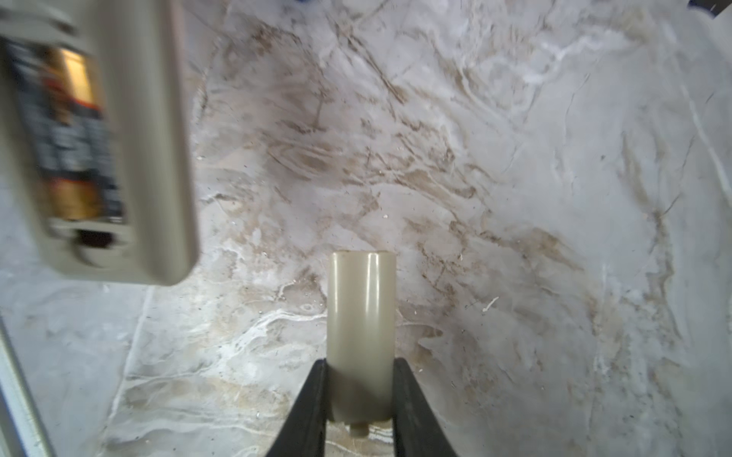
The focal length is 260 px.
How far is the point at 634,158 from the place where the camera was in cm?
25.5

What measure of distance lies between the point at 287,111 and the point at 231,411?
21.8 cm

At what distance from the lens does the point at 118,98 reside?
0.07 metres

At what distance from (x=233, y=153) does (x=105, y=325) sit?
0.473 ft

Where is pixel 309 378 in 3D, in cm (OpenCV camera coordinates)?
(-1.6, 4.6, 8.2)

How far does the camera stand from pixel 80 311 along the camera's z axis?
7.02 inches

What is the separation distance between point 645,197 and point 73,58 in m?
0.40

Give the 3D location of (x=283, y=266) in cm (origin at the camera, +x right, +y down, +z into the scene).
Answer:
(-5.9, 3.0, 19.9)

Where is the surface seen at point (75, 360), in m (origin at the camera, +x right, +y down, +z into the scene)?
(-0.192, 0.085, 0.174)

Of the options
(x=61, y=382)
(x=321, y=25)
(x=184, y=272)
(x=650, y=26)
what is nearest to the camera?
(x=184, y=272)

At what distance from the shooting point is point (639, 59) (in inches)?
10.89

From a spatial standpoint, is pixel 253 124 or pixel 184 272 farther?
pixel 253 124

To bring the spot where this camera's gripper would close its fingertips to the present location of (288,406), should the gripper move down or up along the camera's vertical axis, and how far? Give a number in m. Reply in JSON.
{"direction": "down", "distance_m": 0.071}

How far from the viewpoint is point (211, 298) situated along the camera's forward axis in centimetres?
18.9

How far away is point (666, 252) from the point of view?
0.796 ft

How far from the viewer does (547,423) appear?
0.20 m

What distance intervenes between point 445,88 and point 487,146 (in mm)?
63

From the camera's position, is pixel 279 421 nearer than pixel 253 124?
Yes

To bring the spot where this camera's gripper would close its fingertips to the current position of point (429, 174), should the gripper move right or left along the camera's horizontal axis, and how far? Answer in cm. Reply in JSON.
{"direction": "right", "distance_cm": 6.2}

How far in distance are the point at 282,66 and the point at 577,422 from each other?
370 mm

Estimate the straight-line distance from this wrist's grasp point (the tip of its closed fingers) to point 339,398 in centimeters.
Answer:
1.2

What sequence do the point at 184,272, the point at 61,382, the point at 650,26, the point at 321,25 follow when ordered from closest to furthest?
1. the point at 184,272
2. the point at 61,382
3. the point at 321,25
4. the point at 650,26

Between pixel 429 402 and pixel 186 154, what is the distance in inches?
8.46

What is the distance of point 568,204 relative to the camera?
238 millimetres

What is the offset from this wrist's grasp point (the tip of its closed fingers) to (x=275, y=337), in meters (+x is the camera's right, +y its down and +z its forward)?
(-0.061, 0.027, 0.096)

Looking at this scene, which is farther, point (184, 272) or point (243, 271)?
point (243, 271)

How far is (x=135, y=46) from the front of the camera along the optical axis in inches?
2.58
